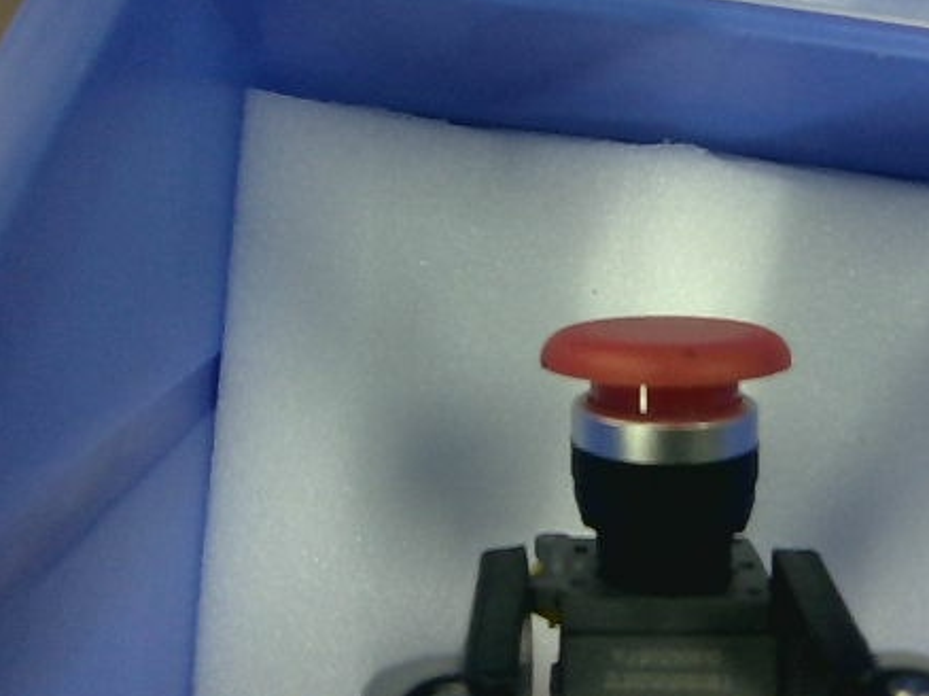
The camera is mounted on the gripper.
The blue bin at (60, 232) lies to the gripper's left.
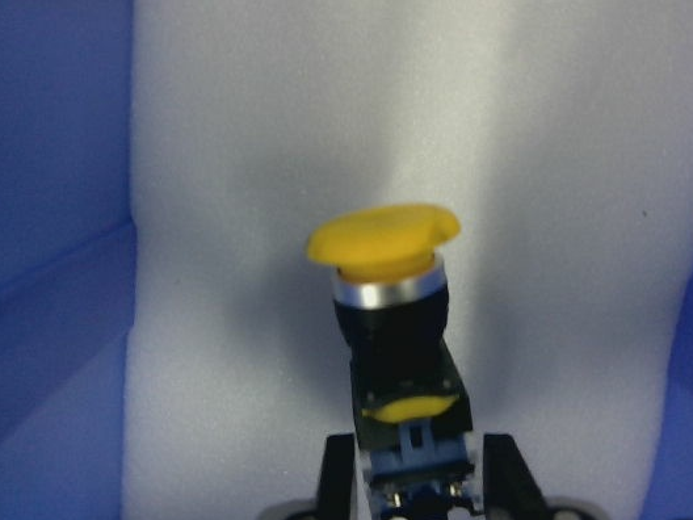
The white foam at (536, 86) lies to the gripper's right.
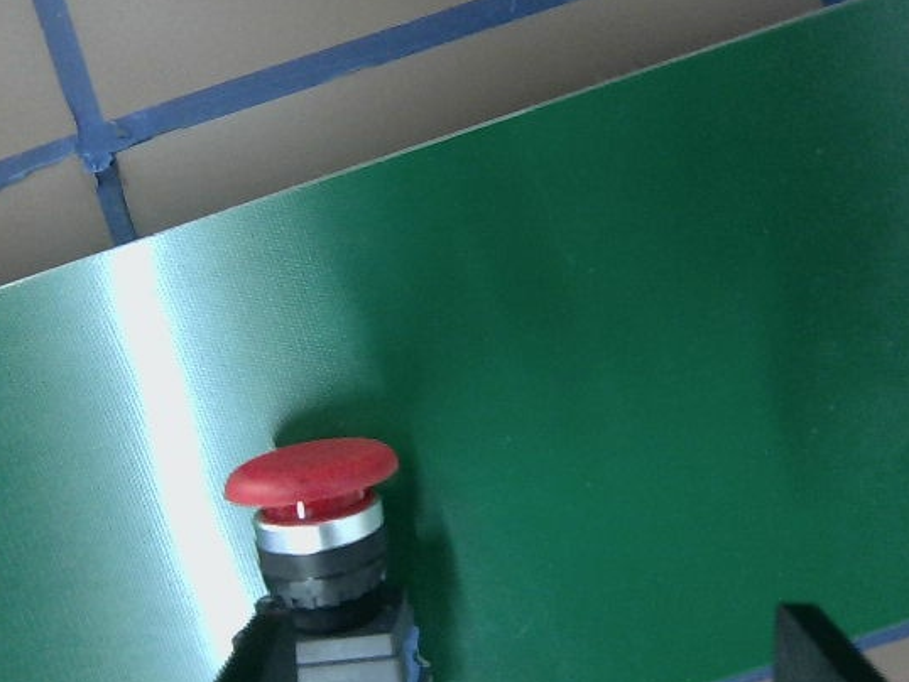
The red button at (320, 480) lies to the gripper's left.
